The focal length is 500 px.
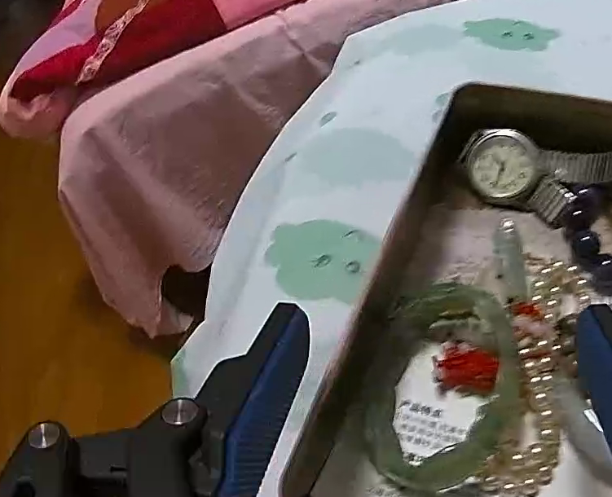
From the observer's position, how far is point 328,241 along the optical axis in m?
0.23

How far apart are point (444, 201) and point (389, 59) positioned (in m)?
0.14

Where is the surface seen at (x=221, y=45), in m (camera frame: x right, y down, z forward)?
(-0.141, -0.299, 0.716)

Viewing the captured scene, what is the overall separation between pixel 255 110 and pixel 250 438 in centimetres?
72.5

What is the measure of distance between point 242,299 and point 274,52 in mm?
592

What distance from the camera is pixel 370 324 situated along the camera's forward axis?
0.16 m

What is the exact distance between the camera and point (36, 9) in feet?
9.99

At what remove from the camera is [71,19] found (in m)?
0.75

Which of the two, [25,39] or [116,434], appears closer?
[116,434]

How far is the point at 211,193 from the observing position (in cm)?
82.9

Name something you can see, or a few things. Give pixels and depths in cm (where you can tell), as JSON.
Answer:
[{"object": "wristwatch", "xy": [500, 171], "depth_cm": 21.9}, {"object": "tin", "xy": [419, 191]}, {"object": "green jade bangle", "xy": [443, 387]}]

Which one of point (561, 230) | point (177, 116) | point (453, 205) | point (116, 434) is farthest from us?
point (177, 116)

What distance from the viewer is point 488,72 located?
28.3 centimetres

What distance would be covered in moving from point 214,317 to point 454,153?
0.488 ft

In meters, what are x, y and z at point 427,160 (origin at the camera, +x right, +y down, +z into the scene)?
(0.048, -0.035, 0.192)

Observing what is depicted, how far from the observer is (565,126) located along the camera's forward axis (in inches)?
8.09

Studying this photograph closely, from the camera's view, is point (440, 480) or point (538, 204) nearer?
point (440, 480)

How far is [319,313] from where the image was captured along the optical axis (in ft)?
0.68
